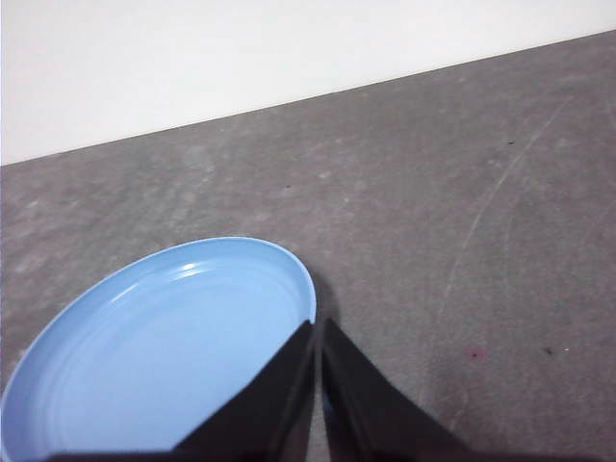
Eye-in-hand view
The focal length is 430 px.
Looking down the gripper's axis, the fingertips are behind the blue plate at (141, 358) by 14.3 cm.
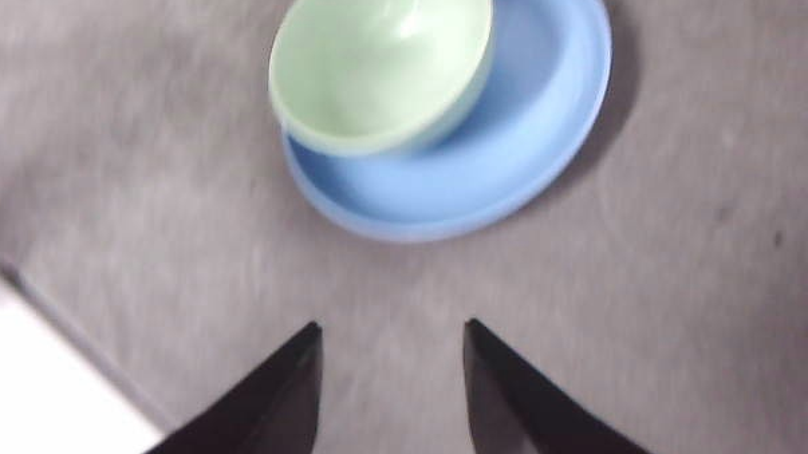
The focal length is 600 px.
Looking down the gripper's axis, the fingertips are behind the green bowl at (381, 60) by 29.5 cm.
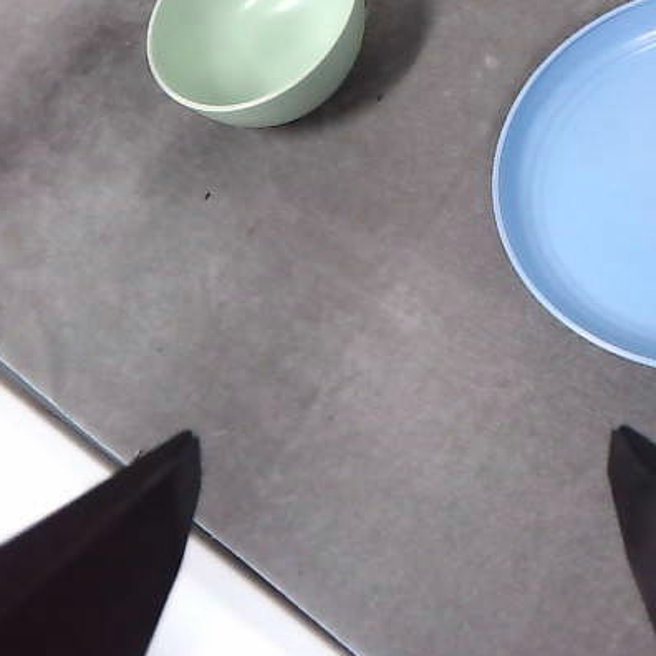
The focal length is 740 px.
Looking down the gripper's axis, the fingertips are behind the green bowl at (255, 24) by 41.1 cm.
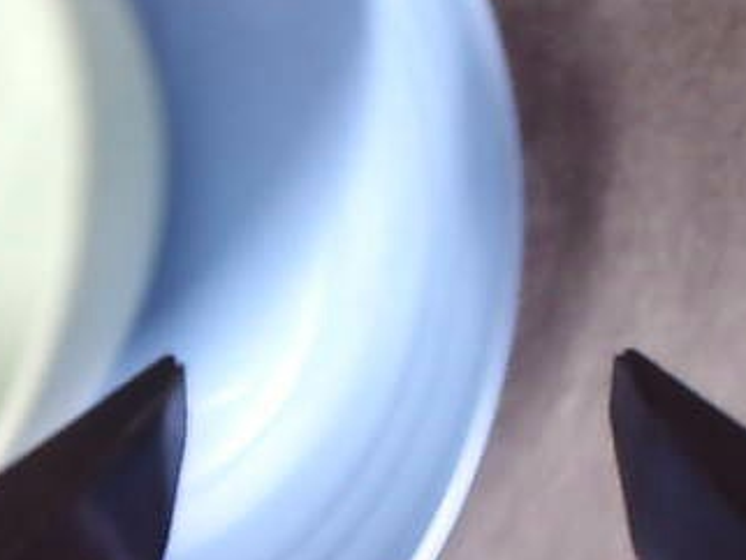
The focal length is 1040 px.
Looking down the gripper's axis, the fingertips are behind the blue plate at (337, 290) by 6.1 cm.
